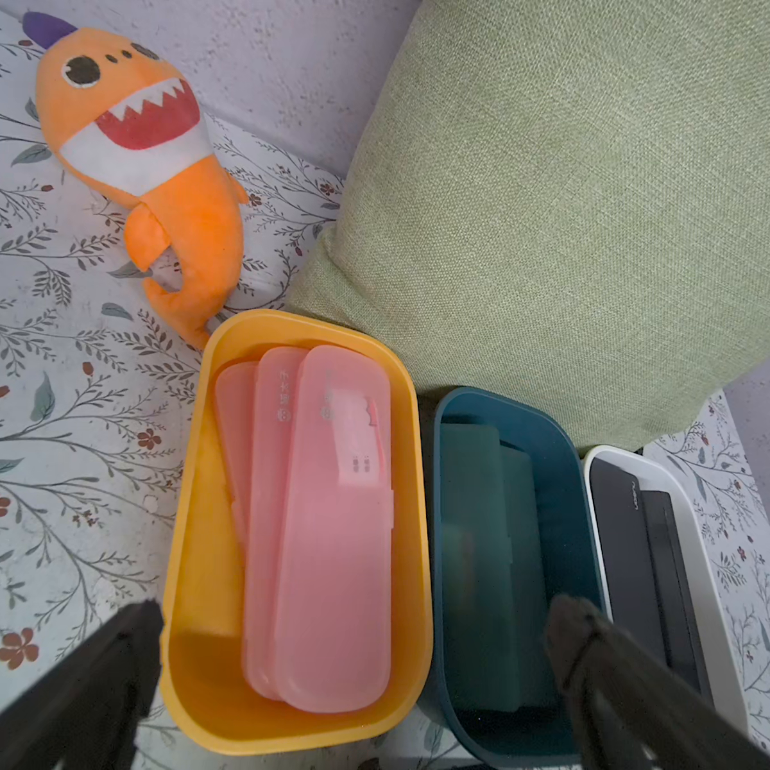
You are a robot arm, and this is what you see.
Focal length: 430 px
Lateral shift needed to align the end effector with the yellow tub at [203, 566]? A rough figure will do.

It's 11 cm to the left.

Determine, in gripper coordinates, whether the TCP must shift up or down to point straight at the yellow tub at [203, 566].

You'd move down.

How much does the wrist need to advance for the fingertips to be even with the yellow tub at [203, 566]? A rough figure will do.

Looks like 14 cm.

